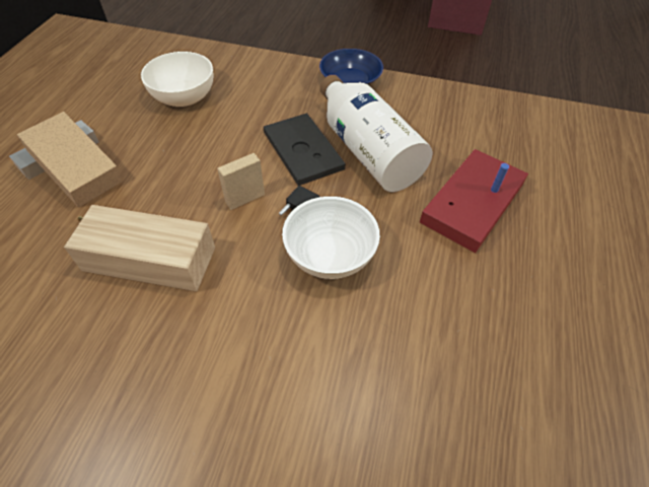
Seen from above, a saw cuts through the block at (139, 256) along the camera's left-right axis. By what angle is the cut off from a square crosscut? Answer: around 80°
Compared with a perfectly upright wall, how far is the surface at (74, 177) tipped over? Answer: around 78°
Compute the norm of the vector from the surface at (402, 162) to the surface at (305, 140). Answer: around 13.9 cm
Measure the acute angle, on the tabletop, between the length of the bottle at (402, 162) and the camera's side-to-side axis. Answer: around 61°
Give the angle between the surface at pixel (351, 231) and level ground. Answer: around 45°
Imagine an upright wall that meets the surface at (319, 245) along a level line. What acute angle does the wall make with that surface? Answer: around 90°
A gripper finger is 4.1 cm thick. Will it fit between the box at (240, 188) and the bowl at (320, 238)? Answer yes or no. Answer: yes
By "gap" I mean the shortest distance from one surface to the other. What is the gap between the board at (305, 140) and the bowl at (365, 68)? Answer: around 6.2 cm
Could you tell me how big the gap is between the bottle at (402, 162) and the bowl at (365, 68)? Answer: around 1.2 cm
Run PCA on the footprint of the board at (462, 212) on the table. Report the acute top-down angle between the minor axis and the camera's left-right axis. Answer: around 36°
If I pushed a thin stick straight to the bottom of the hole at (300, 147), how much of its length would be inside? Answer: around 0.4 cm
